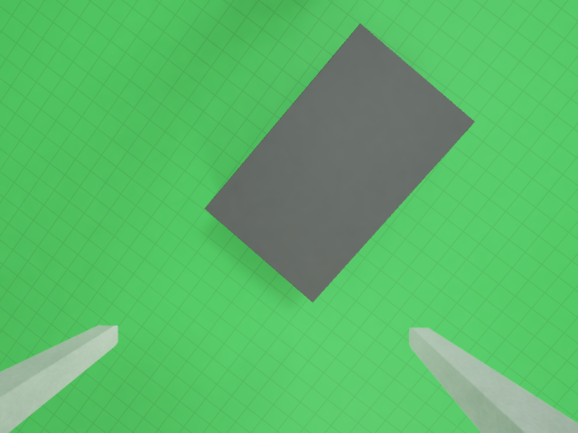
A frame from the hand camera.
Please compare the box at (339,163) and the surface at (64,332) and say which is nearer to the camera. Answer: The box at (339,163) is nearer the lens.
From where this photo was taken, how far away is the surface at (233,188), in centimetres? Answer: 20.4 centimetres or so.
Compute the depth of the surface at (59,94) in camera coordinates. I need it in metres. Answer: I'd estimate 0.260 metres.
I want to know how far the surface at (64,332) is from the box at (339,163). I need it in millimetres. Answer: Best guess: 333 millimetres.
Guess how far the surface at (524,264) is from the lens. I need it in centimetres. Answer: Depth: 24.7 centimetres.
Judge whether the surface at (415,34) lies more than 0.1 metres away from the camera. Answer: yes
